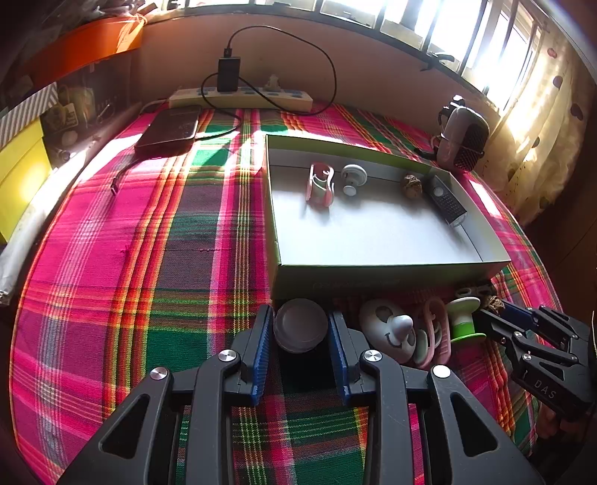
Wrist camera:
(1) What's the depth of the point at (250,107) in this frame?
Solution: The point at (250,107) sits about 33.2 centimeters away.
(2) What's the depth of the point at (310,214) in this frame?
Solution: The point at (310,214) sits about 18.5 centimeters away.
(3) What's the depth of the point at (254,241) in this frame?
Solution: The point at (254,241) sits about 16.0 centimeters away.
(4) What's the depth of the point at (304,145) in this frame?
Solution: The point at (304,145) sits about 20.5 centimeters away.
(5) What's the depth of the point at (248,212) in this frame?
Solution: The point at (248,212) sits about 17.8 centimeters away.
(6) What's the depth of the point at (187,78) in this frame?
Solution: The point at (187,78) sits about 34.6 centimeters away.
